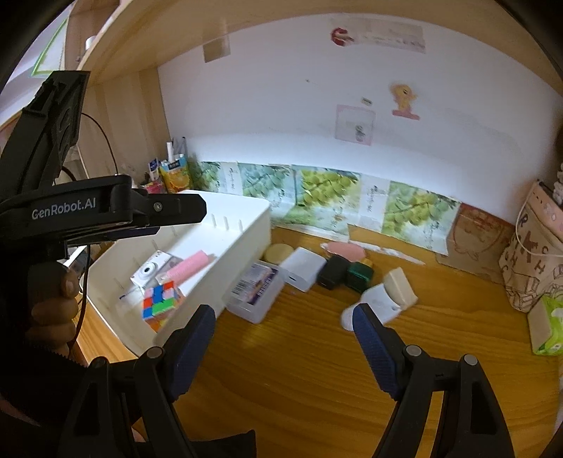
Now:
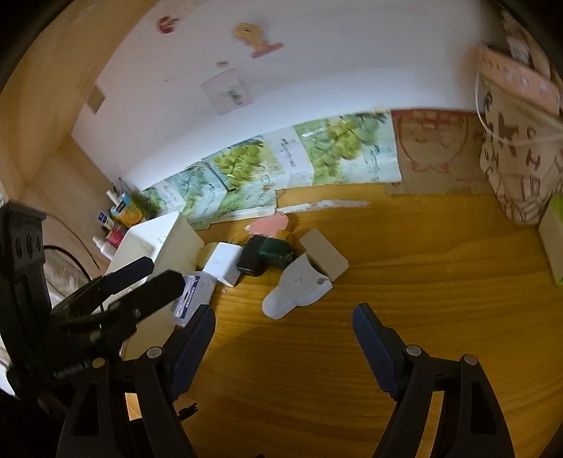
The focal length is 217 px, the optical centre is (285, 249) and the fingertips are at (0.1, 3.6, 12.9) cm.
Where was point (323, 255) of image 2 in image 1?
[404, 290]
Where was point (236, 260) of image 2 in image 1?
[319, 269]
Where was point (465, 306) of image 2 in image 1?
[477, 350]
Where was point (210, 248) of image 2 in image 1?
[284, 248]
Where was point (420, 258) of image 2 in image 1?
[454, 312]
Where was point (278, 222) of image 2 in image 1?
[356, 251]
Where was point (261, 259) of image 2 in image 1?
[345, 276]
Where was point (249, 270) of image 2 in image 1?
[332, 281]
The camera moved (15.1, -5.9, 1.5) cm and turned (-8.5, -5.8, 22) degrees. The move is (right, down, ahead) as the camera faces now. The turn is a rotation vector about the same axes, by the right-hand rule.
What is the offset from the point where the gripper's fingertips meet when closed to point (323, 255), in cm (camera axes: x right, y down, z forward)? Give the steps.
In image 1: (404, 290)
Lens distortion: too large to triangulate
Depth ≈ 23.4 cm
Right of the camera = (x − centre x) × depth ÷ focal length = (323 − 285) × 23.4 ÷ 217 = 4.1 cm
Down from the camera = (y − centre y) × depth ÷ focal length = (255 − 249) × 23.4 ÷ 217 = 0.6 cm
Offset = (right, down, depth) − fingertips = (4.1, 0.6, 23.4) − (0.1, 3.6, 12.9) = (4.0, -3.0, 10.5) cm
Between the fingers? no
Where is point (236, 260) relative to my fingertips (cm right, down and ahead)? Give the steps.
In image 1: (319, 269)
Lens distortion: small
Corrected for the turn = (319, 269) rotated by (8.5, 5.8, -22) degrees = (341, 219)
Parallax in x = 341 − 236 = 105 px
Pixels from centre = 341 − 285 = 56 px
Depth = (focal length × move right − pixels from centre × move ahead) ÷ parallax = (217 × 15.1 − 56 × 1.5) ÷ 105 = (3276.7 − 84) ÷ 105 = 3192.7 ÷ 105 = 30.4 cm
Right of the camera ≈ -7.0 cm
Down from the camera ≈ 1.7 cm
Offset = (right, down, depth) − fingertips = (-7.0, 1.7, 30.4) − (0.1, 3.6, 12.9) = (-7.1, -1.9, 17.5) cm
Between the fingers? no
